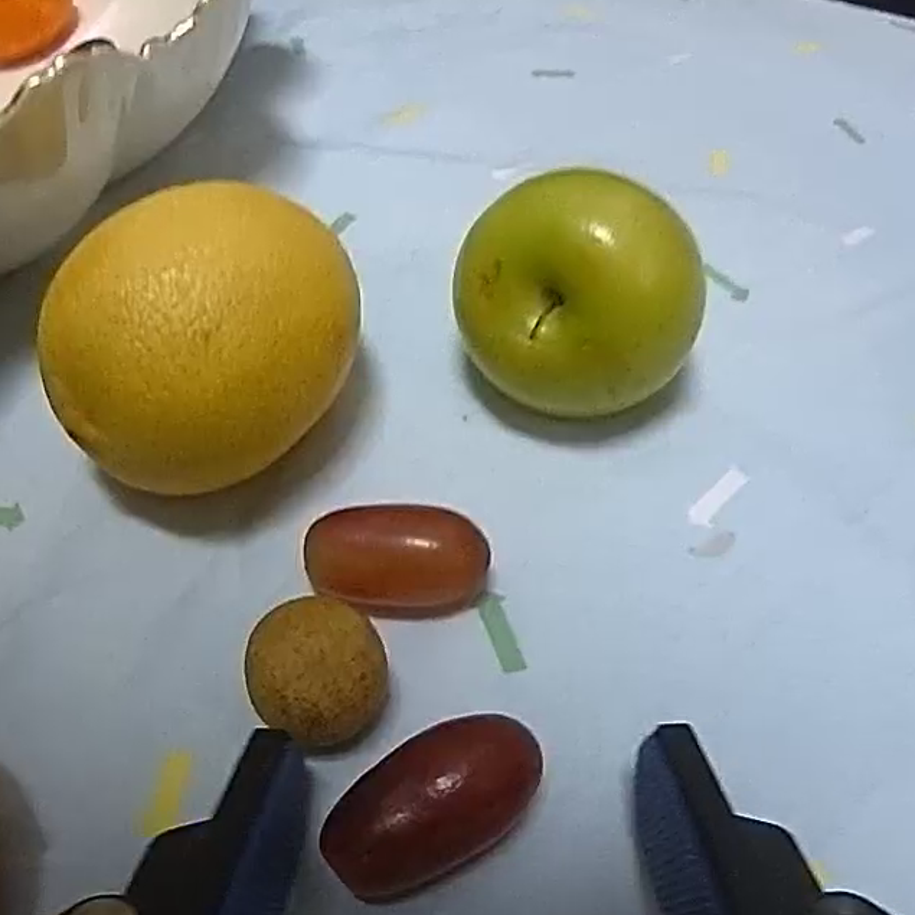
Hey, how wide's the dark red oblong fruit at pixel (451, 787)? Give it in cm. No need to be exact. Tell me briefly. 2 centimeters or so.
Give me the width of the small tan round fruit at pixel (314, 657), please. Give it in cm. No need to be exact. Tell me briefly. Looks like 2 centimeters.
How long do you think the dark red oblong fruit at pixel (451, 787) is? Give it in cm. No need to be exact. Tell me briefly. Estimated 3 centimeters.
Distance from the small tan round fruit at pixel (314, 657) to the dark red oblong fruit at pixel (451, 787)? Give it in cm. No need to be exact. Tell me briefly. roughly 3 centimeters
